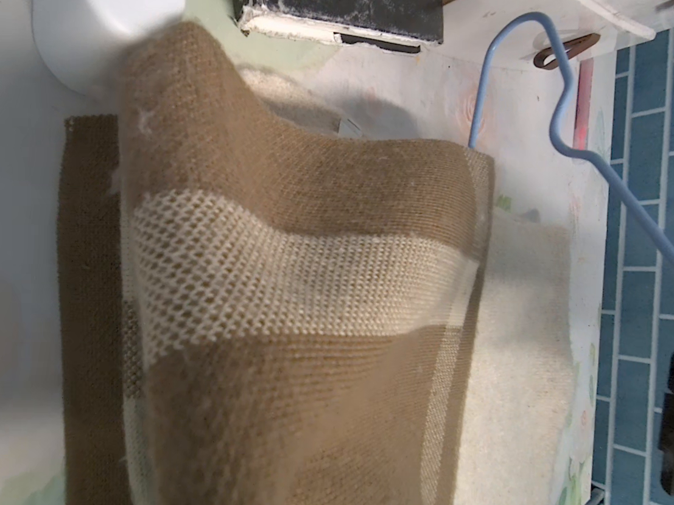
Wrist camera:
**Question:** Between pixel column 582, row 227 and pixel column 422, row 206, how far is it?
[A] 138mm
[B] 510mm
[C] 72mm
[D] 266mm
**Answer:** B

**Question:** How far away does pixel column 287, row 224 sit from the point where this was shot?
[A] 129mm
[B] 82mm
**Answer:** A

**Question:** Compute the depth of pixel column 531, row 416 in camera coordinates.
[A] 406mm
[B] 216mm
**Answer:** A

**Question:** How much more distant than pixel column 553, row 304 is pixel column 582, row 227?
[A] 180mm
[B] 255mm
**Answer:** A

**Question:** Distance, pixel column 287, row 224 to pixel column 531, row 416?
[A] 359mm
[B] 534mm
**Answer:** A

